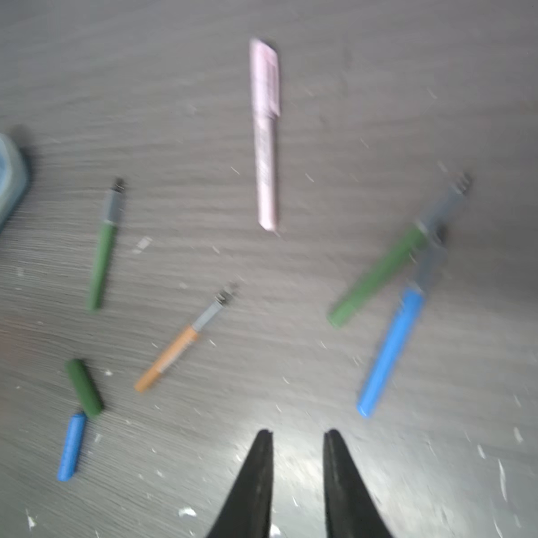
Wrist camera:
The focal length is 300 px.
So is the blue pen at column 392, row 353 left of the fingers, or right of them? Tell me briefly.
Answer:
right
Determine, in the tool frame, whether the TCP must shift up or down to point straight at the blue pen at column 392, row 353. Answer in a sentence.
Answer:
Move down.
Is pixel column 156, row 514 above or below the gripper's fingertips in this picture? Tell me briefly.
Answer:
Pixel column 156, row 514 appears below the gripper's fingertips in the picture.
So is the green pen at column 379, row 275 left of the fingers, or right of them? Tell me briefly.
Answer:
right
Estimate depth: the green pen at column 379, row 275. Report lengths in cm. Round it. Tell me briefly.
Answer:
Somewhere near 20 cm.
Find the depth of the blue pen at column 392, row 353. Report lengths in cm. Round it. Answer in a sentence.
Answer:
It's 19 cm away.
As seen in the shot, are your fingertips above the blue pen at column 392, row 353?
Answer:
No.
